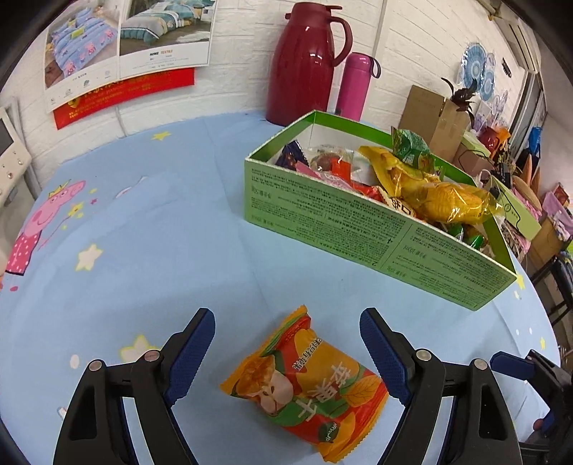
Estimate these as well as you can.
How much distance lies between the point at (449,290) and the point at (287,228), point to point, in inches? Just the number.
6.8
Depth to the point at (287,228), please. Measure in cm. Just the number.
20.0
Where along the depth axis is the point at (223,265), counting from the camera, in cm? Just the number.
18.0
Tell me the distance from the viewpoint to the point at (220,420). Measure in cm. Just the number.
10.5
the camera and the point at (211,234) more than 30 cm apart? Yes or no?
No.
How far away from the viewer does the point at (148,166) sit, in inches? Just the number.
10.7
